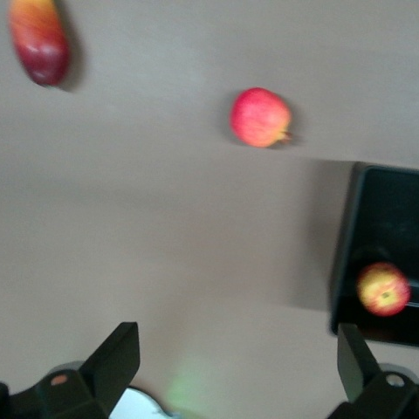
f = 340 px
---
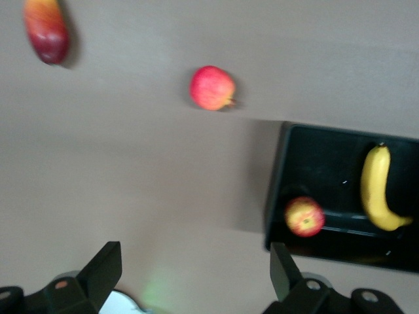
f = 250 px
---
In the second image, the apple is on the right.
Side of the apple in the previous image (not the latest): right.
